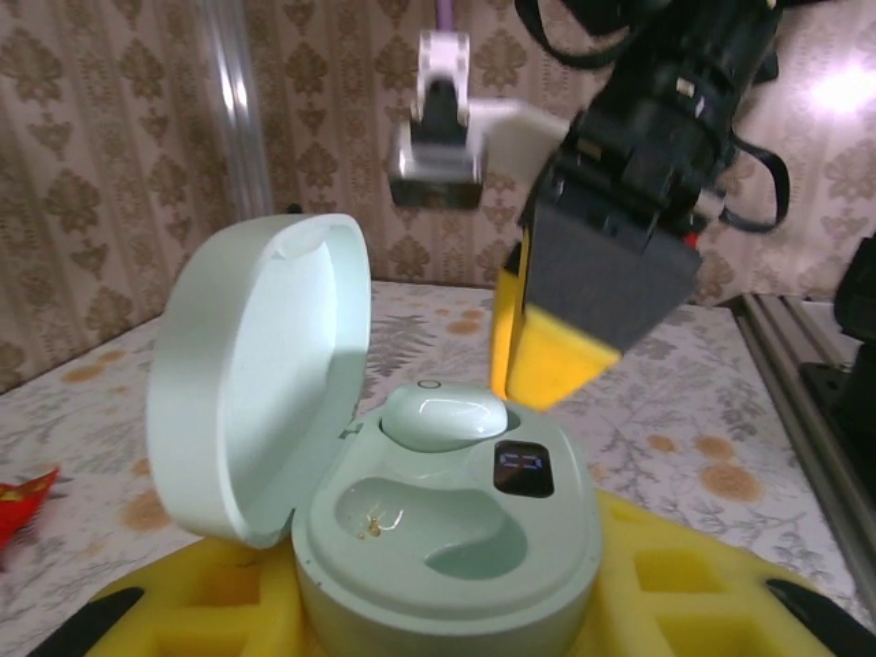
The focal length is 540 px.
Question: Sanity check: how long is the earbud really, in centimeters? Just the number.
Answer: 2.0

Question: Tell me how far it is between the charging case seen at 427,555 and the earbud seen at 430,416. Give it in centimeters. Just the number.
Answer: 2.5

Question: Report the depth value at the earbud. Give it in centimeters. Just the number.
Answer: 8.5

